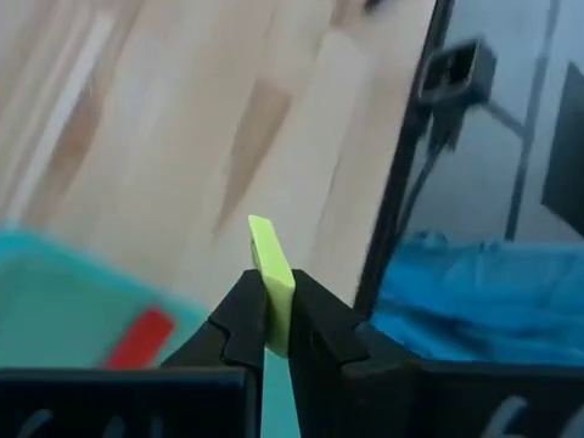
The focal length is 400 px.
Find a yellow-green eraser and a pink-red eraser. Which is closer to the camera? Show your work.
Yellow-green eraser: at (270, 270), depth: about 10.0 cm
Pink-red eraser: at (141, 338), depth: about 23.5 cm
Depths: 10.0 < 23.5
Closer to the camera: yellow-green eraser
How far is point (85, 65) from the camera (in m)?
0.227
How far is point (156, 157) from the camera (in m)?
0.245
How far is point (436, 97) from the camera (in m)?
0.310
